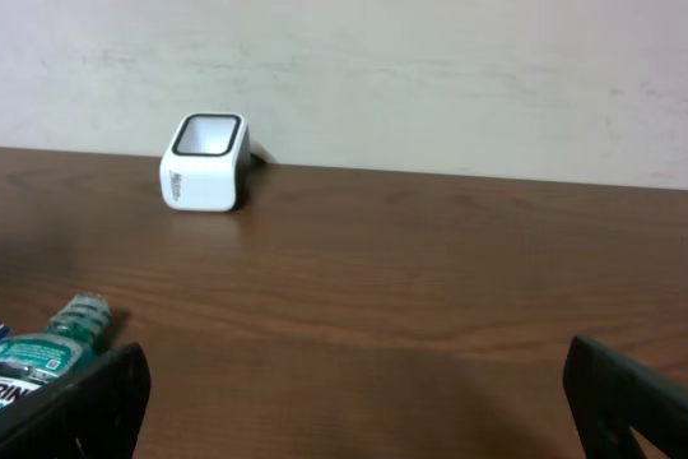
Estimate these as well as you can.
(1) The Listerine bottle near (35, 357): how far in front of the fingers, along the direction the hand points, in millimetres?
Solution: About 118 mm along the axis.
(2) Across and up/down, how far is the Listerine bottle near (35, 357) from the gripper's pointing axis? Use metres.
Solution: Move the gripper 0.189 m to the left and 0.102 m down.
